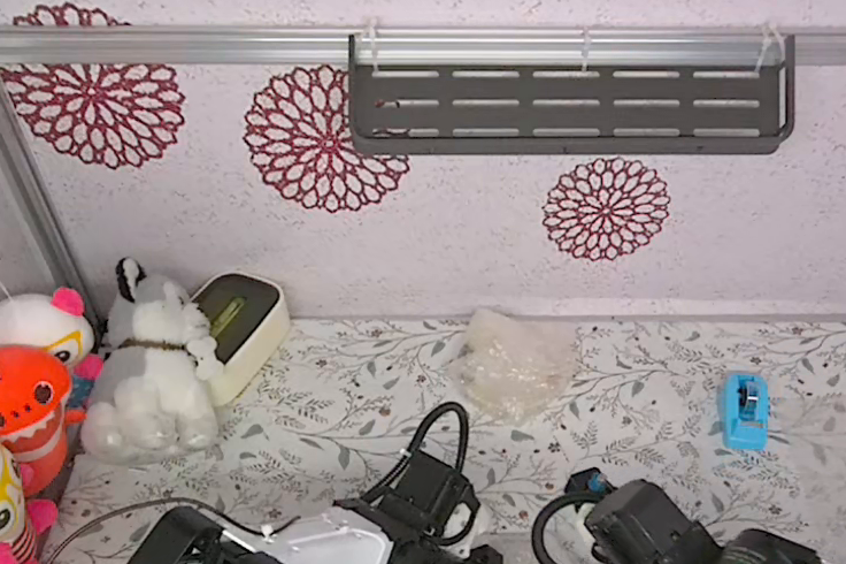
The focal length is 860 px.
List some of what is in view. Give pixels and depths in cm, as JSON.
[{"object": "grey white husky plush", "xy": [160, 355], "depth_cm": 102.5}, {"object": "blue tape dispenser", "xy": [747, 399], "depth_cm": 109.8}]
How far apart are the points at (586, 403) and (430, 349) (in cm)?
23.4
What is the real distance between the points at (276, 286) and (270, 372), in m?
0.120
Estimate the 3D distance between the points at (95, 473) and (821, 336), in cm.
100.7
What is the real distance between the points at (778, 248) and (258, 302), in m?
0.732
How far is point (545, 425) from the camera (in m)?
1.131
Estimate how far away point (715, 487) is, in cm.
106.4
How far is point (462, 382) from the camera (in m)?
1.132
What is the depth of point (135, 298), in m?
1.019
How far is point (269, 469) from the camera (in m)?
1.081
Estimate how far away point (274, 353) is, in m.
1.194
